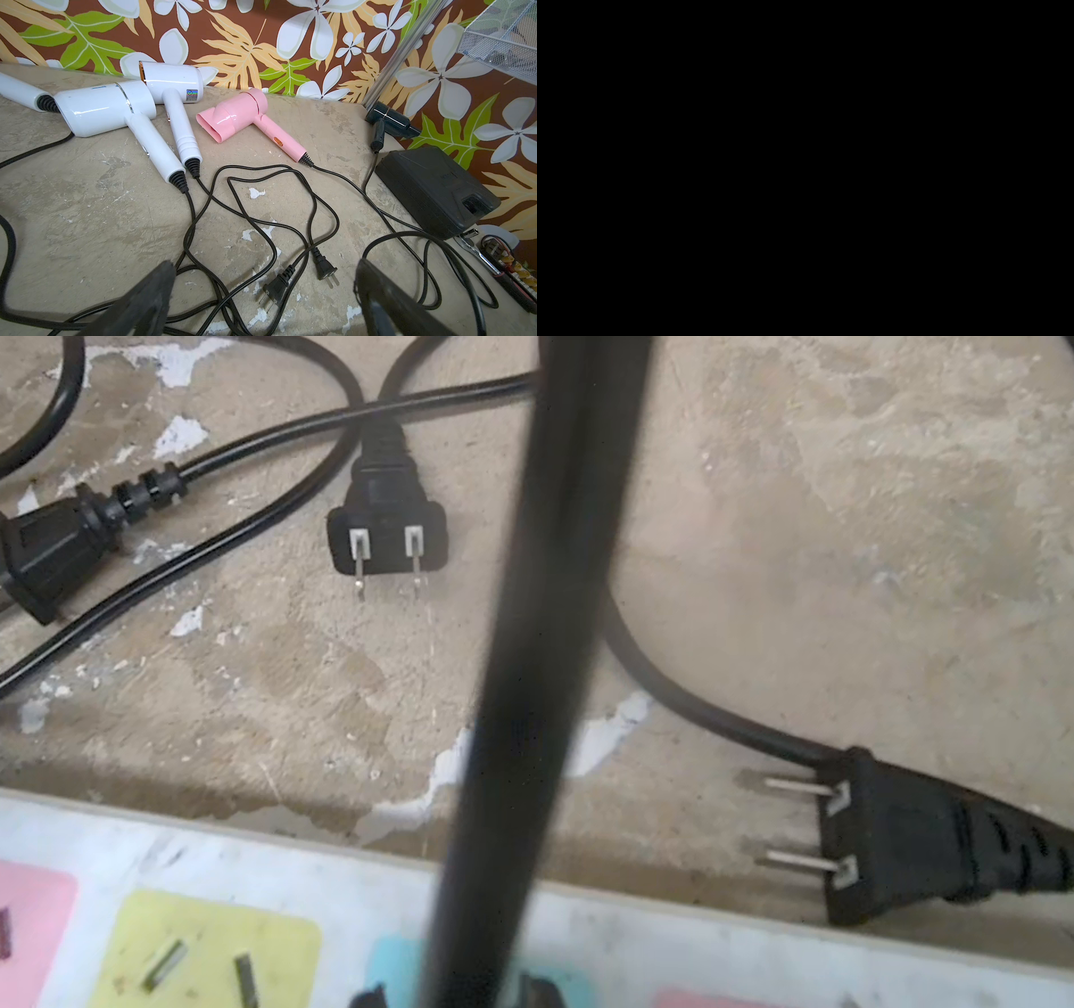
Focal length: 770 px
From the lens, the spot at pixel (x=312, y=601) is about 180mm away.
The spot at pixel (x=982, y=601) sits 186mm from the camera.
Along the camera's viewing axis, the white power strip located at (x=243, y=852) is 124mm out.
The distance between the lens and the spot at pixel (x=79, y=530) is 165mm.
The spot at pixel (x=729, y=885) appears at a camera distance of 157mm.
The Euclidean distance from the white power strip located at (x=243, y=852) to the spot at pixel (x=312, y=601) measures 71mm.
